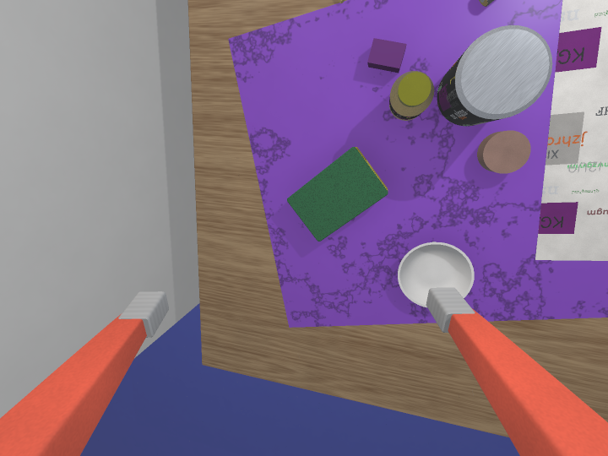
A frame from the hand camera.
what is distance of the bowl near [434, 271] to the camera
Answer in mm. Roughly is fine. -> 425 millimetres
Range to the spot at pixel [178, 236]? Answer in mm. Roughly is fine. -> 690 millimetres
Compared to the can near [496, 77], how much farther from the lens is the cylinder near [504, 151]? Answer in mm. Roughly is fine. -> 86 millimetres
Depth to the bottle near [410, 95], please. Answer in mm. Roughly is fine. -> 300 millimetres
